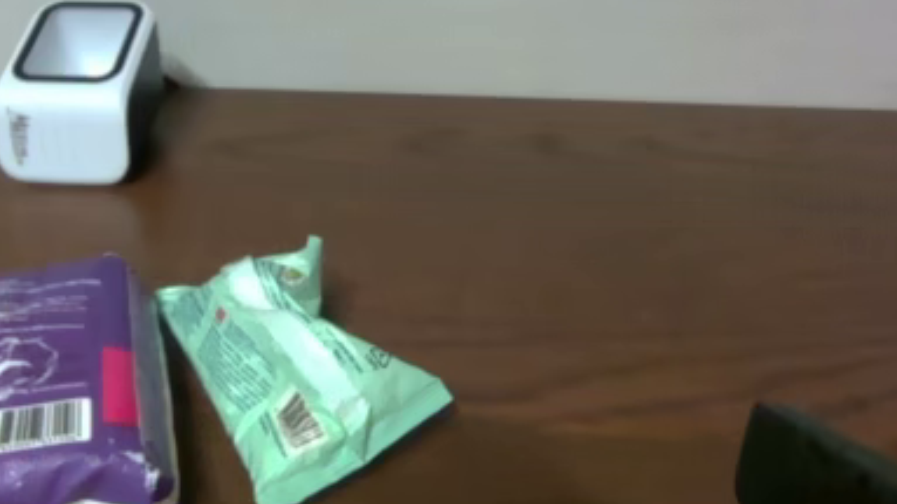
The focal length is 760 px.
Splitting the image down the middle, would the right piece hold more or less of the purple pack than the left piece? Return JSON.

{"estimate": "less"}

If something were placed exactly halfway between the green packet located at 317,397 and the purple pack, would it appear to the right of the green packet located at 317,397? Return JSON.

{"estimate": "no"}

